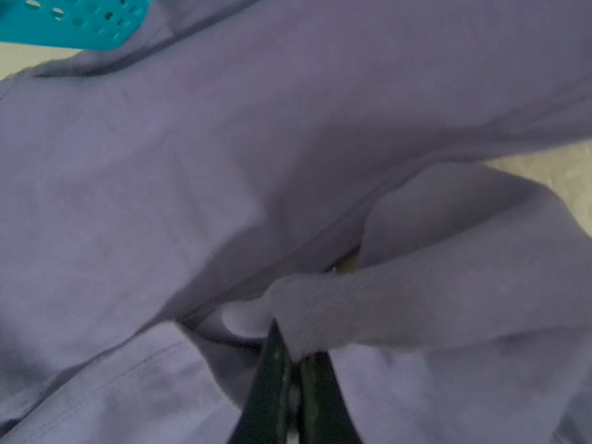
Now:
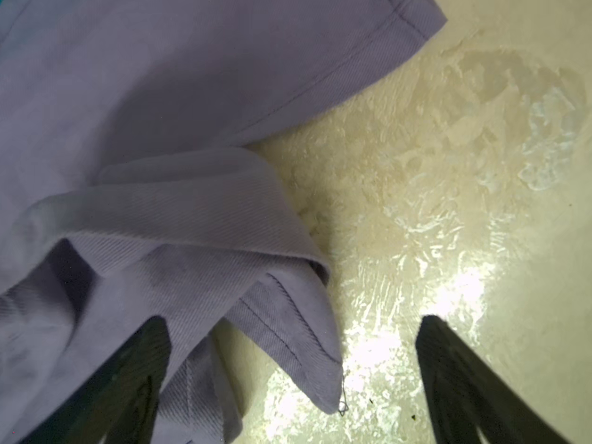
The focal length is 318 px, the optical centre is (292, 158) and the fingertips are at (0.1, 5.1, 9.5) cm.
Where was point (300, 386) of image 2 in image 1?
out of view
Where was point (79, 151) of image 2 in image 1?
[266, 144]
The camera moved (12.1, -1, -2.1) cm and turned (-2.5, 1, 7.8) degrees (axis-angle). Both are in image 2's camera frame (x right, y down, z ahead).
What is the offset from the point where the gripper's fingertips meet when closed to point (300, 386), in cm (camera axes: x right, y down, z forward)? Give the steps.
In image 1: out of view, so can't triangulate
Estimated depth ≈ 18.5 cm
Right of the camera ≈ 0.4 cm
Down from the camera ≈ 12.4 cm
From the fingertips = (right, down, depth) - fingertips = (0.4, 12.4, 18.5) - (0.1, 5.1, 9.5) = (0.3, 7.3, 9.0) cm
Between the fingers? no
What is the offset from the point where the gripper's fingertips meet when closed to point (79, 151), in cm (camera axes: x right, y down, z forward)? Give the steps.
In image 1: (266, 144)
Lens distortion: small
Corrected for the turn = (266, 144) rotated by (2.5, -1, -7.8) degrees = (258, 134)
Disparity in x = 258 - 79 = 179 px
Pixels from centre = 258 - 292 = -34 px
Depth = (focal length * move right - pixels from centre * move ahead) / disparity = (318 * 12.1 - (-34) * (-2.1)) / 179 = (3847.8 - 71.4) / 179 = 3776.4 / 179 = 21.1 cm
Right of the camera = (x - centre x) * depth / focal length = (79 - 292) * 21.1 / 318 = -14.1 cm
Down from the camera = (y - centre y) * depth / focal length = (151 - 158) * 21.1 / 318 = -0.5 cm
From the fingertips = (right, down, depth) - fingertips = (-14.1, -0.5, 21.1) - (0.1, 5.1, 9.5) = (-14.2, -5.6, 11.6) cm
Between the fingers? no
